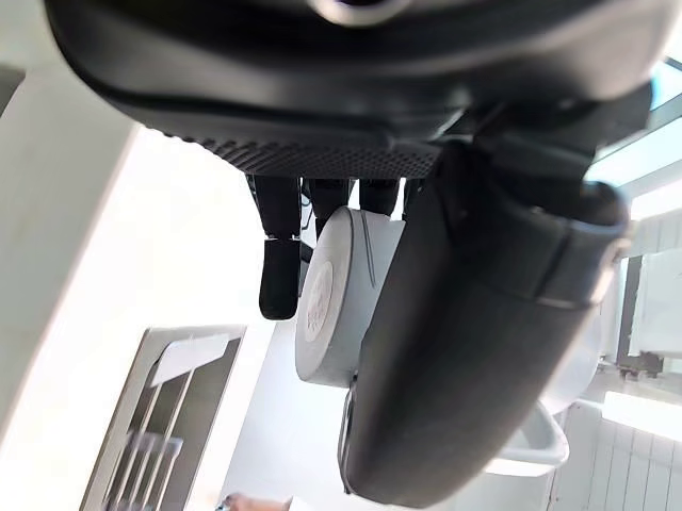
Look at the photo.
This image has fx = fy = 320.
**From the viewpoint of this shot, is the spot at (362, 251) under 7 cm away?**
no

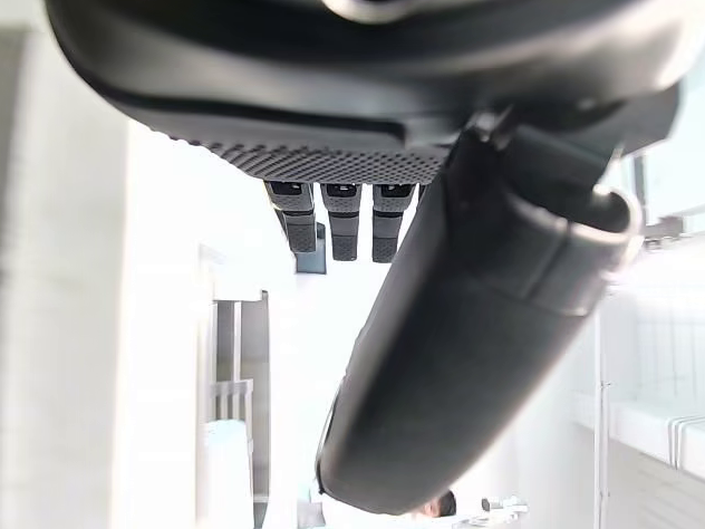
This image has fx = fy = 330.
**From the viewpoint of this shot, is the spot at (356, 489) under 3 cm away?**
no

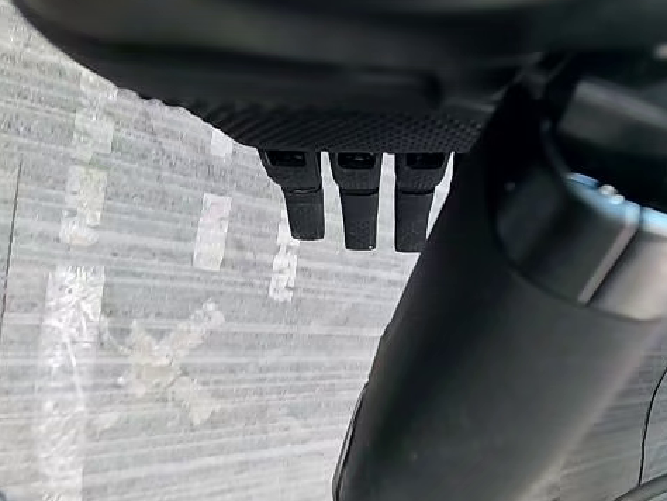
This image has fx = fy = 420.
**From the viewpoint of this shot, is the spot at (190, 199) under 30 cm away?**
no

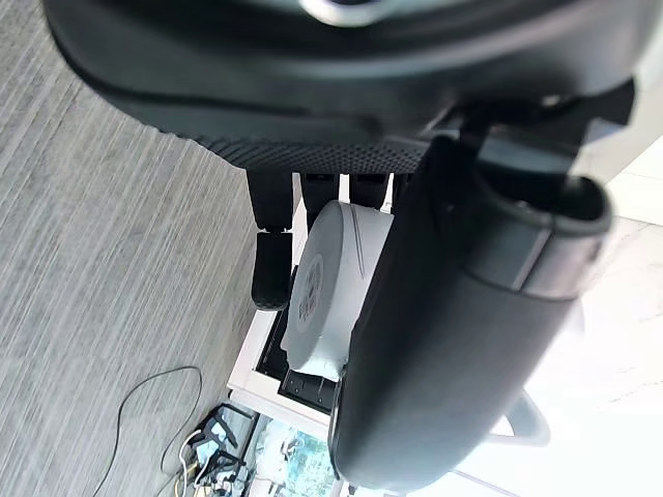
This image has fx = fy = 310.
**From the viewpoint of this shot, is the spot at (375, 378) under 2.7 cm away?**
no

